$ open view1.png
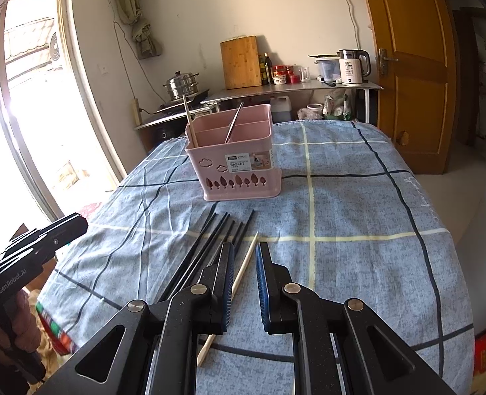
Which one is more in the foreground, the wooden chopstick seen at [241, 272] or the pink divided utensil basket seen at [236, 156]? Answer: wooden chopstick
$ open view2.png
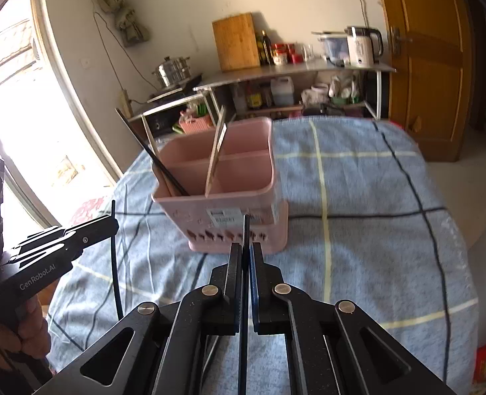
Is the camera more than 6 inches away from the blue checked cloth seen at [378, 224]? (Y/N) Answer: Y.
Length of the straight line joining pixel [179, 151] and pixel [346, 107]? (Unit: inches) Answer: 53.5
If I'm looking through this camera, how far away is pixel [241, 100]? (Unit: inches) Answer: 56.0
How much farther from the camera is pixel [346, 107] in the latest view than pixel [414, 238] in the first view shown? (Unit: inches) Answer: 39.5
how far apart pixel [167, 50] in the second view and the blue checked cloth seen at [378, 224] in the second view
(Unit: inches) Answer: 73.2
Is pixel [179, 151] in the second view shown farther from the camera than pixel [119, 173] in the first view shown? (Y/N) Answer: N.
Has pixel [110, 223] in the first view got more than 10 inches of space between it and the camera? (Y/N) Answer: Y.
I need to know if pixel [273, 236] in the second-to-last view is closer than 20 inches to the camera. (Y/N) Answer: Y.
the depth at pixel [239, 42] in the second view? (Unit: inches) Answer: 46.2
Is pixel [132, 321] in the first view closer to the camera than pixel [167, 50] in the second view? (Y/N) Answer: Y.
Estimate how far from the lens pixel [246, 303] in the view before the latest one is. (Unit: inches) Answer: 8.4
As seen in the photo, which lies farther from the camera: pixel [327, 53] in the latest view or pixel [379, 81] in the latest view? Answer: pixel [327, 53] in the latest view
